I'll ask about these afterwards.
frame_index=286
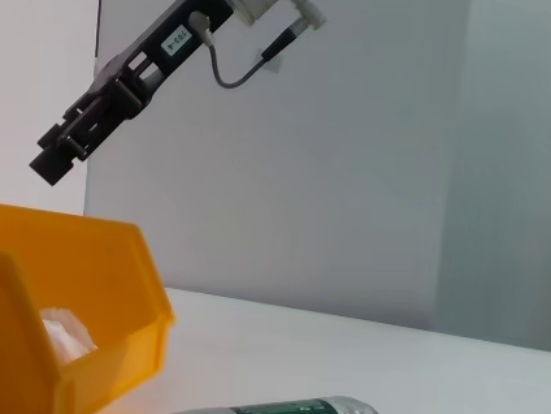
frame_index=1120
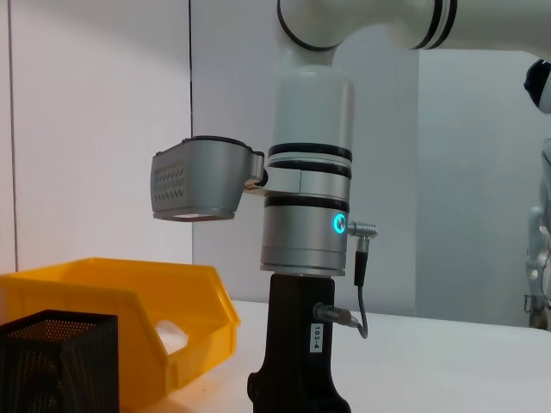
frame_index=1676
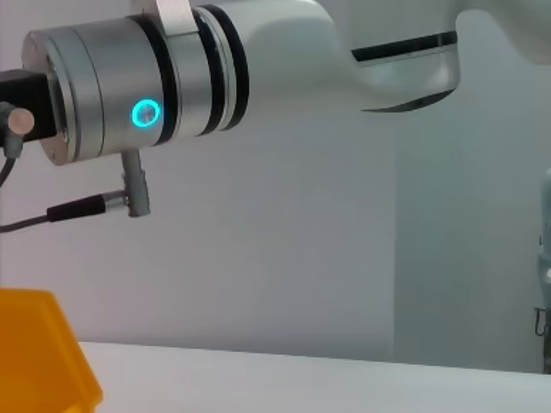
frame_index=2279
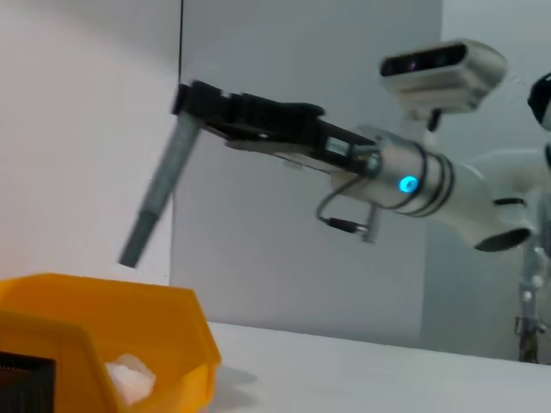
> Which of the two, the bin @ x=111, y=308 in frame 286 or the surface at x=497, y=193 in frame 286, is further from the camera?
The surface at x=497, y=193 in frame 286
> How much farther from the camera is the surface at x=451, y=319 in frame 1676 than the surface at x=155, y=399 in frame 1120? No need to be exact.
90 inches
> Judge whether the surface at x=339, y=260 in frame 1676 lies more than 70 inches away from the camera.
No
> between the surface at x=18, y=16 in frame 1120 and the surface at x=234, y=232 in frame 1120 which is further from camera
The surface at x=234, y=232 in frame 1120
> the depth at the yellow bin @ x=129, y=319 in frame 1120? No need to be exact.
Approx. 19 inches
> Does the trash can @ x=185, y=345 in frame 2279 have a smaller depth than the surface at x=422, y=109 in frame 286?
Yes
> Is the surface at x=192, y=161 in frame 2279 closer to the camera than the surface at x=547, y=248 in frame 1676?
Yes
